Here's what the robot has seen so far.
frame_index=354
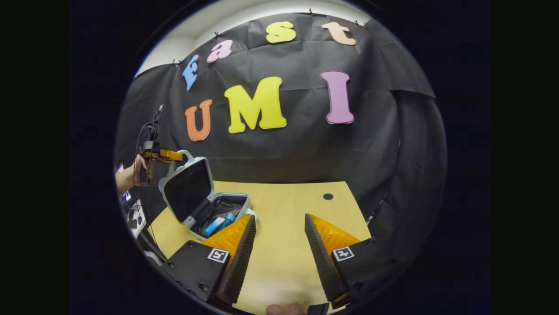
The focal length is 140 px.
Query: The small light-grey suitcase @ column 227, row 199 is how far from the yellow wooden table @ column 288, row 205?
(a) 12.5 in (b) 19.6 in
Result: (a) 12.5 in
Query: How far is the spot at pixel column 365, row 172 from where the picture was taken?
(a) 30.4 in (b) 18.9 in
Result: (a) 30.4 in
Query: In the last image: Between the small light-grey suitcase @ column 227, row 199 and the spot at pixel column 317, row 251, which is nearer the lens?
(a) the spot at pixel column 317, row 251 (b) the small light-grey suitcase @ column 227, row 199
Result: (a) the spot at pixel column 317, row 251
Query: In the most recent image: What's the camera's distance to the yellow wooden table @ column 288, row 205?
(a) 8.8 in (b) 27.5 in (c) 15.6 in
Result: (b) 27.5 in
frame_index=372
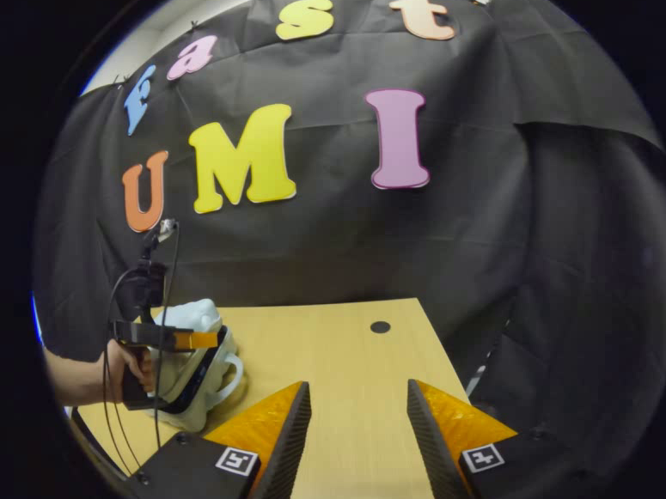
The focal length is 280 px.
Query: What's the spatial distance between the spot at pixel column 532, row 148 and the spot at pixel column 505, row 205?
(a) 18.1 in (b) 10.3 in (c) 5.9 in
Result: (b) 10.3 in
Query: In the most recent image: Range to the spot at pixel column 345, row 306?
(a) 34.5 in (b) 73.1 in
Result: (a) 34.5 in
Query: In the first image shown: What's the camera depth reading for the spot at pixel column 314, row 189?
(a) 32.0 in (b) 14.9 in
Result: (a) 32.0 in
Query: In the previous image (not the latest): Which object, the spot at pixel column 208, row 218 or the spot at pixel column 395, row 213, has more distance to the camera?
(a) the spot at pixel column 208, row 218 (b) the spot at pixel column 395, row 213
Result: (b) the spot at pixel column 395, row 213
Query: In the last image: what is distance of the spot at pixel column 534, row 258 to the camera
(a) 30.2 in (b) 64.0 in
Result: (a) 30.2 in
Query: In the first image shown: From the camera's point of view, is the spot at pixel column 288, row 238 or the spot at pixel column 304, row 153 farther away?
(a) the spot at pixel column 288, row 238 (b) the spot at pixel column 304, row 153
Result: (b) the spot at pixel column 304, row 153
